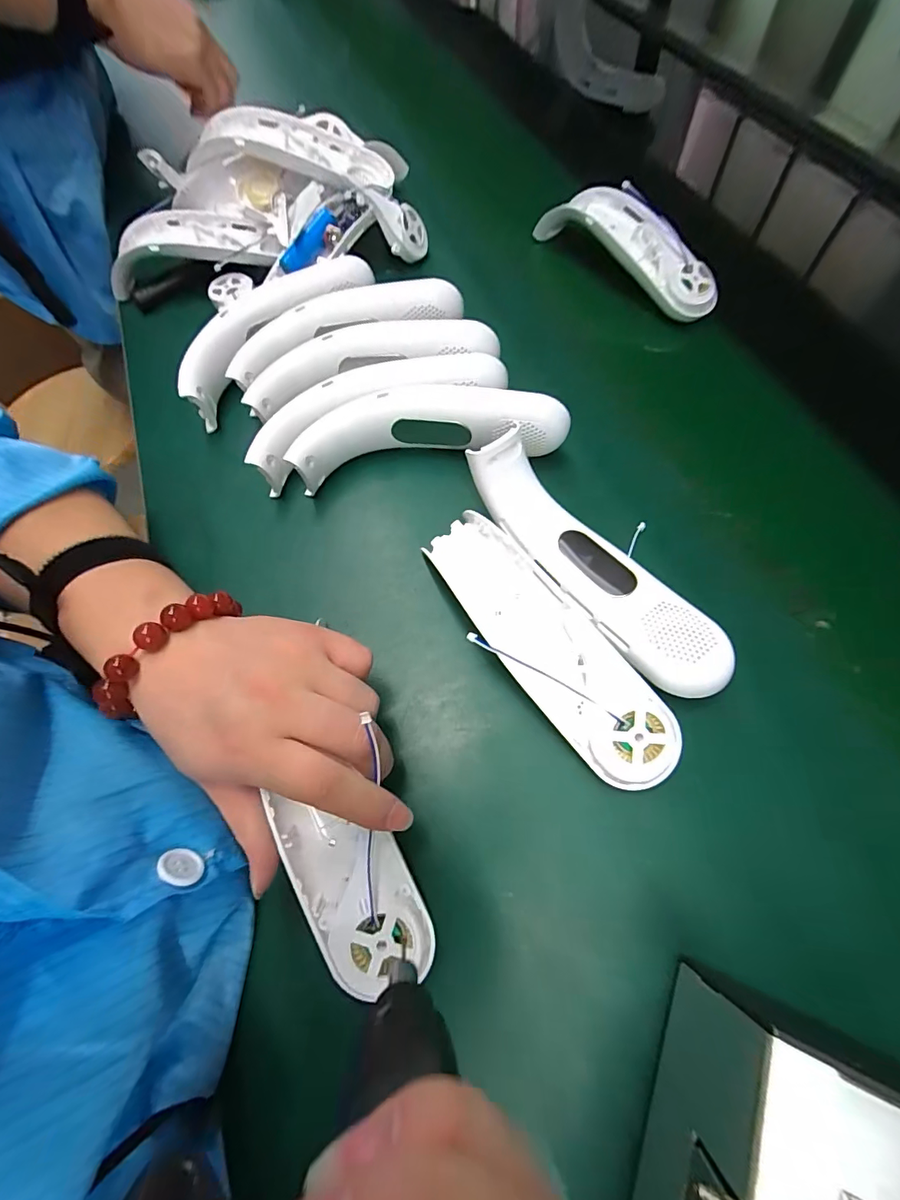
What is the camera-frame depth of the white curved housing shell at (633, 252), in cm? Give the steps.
Edge pixels: (550, 209), (716, 305)
Actual size across the line of sight ≈ 17.9 cm
Size in the image = sqrt((716 - 550)^2 + (305 - 209)^2) = 192 px
Focal length ≈ 450 px
Depth = focal length * actual size / size in the image = 450 * 17.9 / 192 = 42.0 cm
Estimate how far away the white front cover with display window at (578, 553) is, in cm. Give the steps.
Edge pixels: (479, 448), (722, 691)
Actual size across the line of sight ≈ 21.7 cm
Size in the image = sqrt((722 - 479)^2 + (691 - 448)^2) = 344 px
Depth = focal length * actual size / size in the image = 450 * 21.7 / 344 = 28.4 cm
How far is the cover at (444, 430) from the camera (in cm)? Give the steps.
Edge pixels: (284, 456), (565, 408)
Actual size across the line of sight ≈ 21.0 cm
Size in the image = sqrt((565 - 284)^2 + (456 - 408)^2) = 285 px
Depth = focal length * actual size / size in the image = 450 * 21.0 / 285 = 33.2 cm
